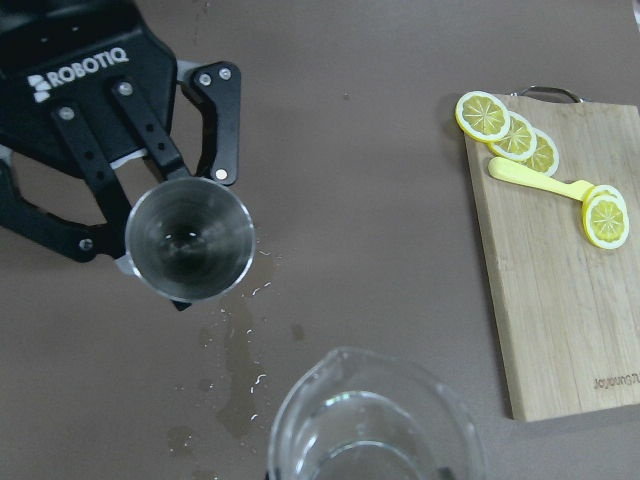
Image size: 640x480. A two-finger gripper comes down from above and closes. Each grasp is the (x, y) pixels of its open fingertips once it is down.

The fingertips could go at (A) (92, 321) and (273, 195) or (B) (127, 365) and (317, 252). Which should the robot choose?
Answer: A

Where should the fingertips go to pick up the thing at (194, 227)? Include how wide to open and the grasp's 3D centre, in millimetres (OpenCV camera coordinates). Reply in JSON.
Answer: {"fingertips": [[102, 250], [272, 256]], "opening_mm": 68, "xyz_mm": [-54, 6, 193]}

